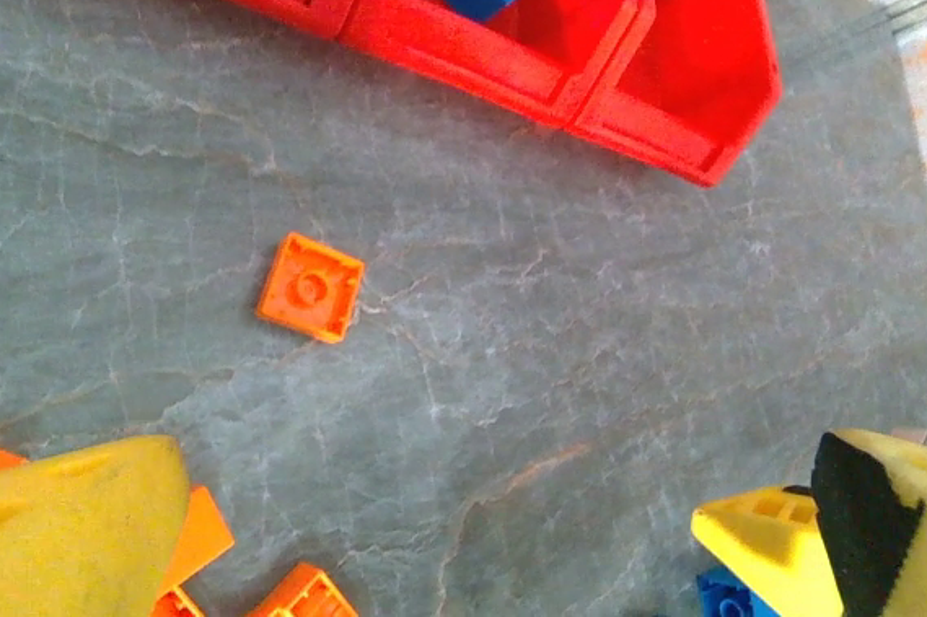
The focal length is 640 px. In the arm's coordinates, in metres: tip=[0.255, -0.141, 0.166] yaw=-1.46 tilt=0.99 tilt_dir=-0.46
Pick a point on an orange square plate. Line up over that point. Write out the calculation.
Orange square plate: pixel (310, 285)
Spot straight below the gripper: (200, 457)
Gap right in the picture ≈ 0.029 m
Gap up in the picture ≈ 0.061 m
Picture right, in the arm's axes = (cos(yaw), sin(yaw)) = (cos(-1.46), sin(-1.46)) = (0.111, -0.994)
Picture up, in the arm's axes = (-sin(yaw), cos(yaw)) = (0.994, 0.111)
Move = gap right · picture right + gap up · picture up = 0.029 · (0.111, -0.994) + 0.061 · (0.994, 0.111) = (0.064, -0.022) m
New position = tip + move = (0.255, -0.141) + (0.064, -0.022) = (0.319, -0.163) m
Length of the move = √(0.064² + (-0.022)²) = 0.068 m
Lined up before the move (within 0.02 m)? 0.068 ≥ 0.02, so no
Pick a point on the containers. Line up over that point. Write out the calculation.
Containers: pixel (691, 31)
Spot straight below the gripper: (200, 457)
Gap right in the picture ≈ 0.257 m
Gap up in the picture ≈ 0.256 m
Picture right, in the arm's axes = (cos(yaw), sin(yaw)) = (cos(-1.46), sin(-1.46)) = (0.111, -0.994)
Picture up, in the arm's axes = (-sin(yaw), cos(yaw)) = (0.994, 0.111)
Move = gap right · picture right + gap up · picture up = 0.257 · (0.111, -0.994) + 0.256 · (0.994, 0.111) = (0.283, -0.227) m
New position = tip + move = (0.255, -0.141) + (0.283, -0.227) = (0.538, -0.368) m
Length of the move = √(0.283² + (-0.227)²) = 0.363 m
Lined up before the move (within 0.02 m)? 0.363 ≥ 0.02, so no
